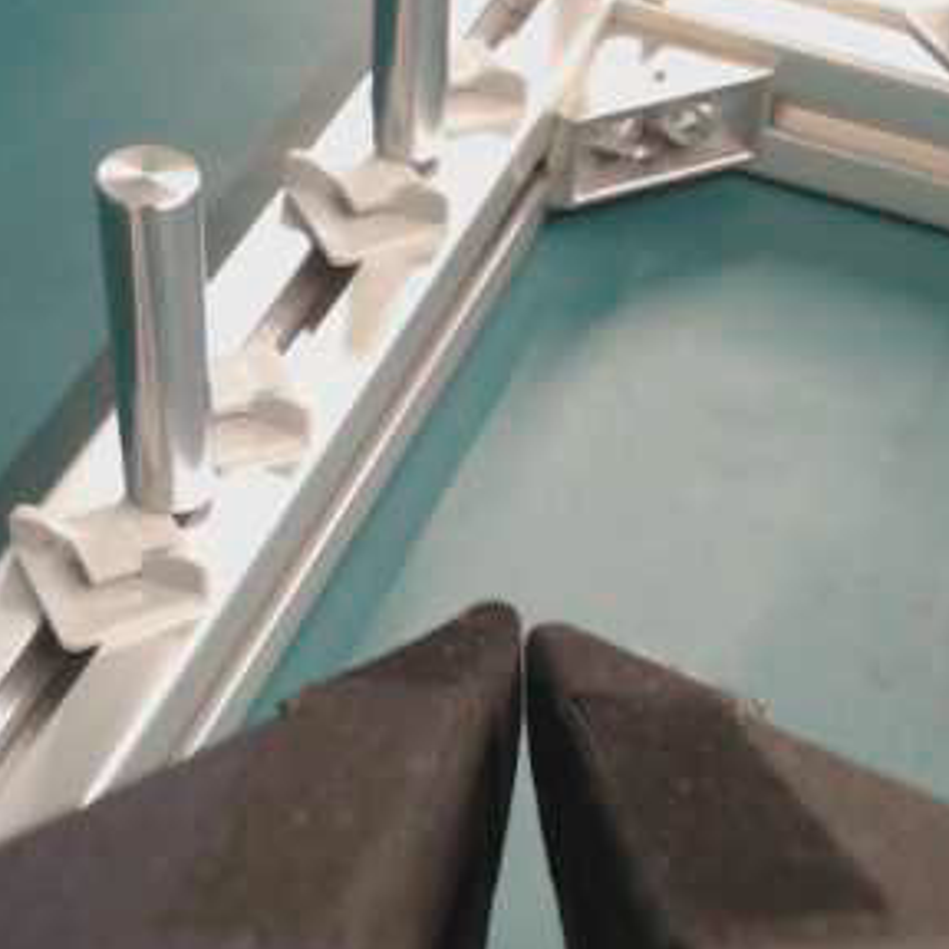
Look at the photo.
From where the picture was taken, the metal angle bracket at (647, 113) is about 14 inches away.
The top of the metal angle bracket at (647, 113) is 1 inch above the table.
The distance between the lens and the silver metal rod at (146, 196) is 9 inches.
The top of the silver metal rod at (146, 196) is 3 inches above the table.
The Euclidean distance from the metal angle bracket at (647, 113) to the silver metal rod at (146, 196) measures 5 inches.
